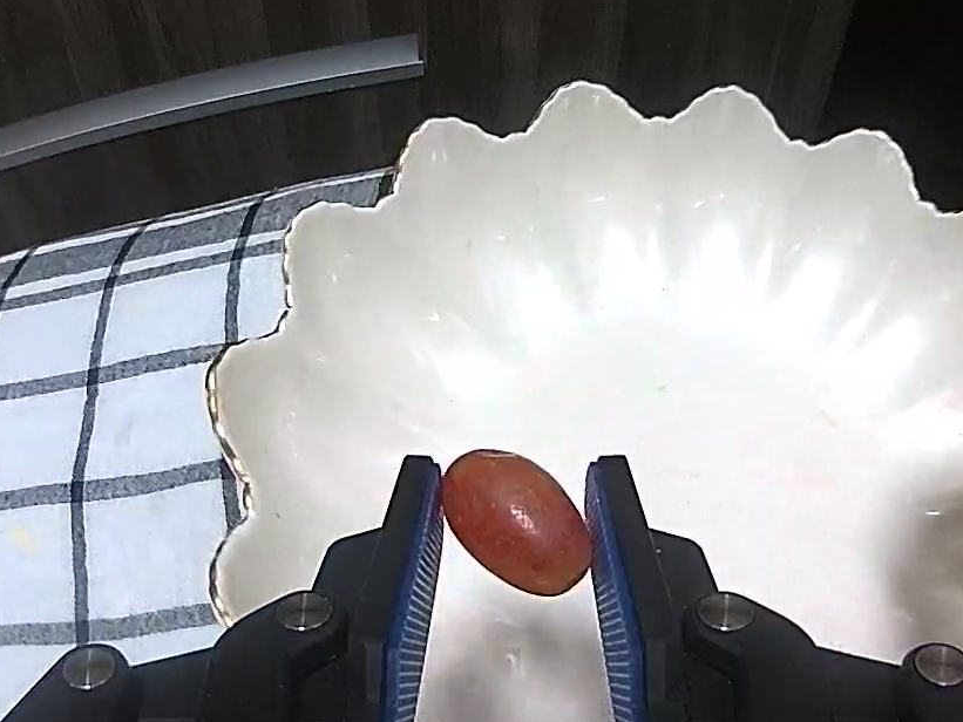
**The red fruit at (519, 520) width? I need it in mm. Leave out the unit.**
19

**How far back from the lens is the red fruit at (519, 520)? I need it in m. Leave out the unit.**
0.112

